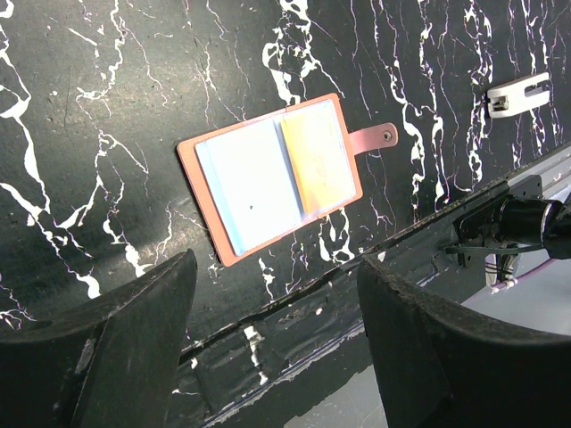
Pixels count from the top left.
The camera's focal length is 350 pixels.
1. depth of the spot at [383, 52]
34.9 cm
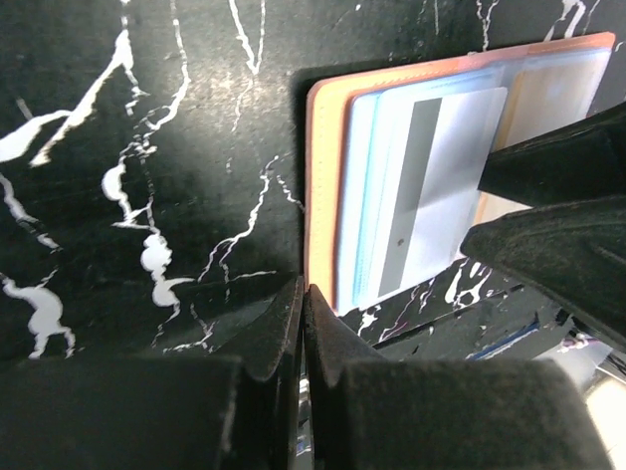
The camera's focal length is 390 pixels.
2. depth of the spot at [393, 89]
12.0 cm
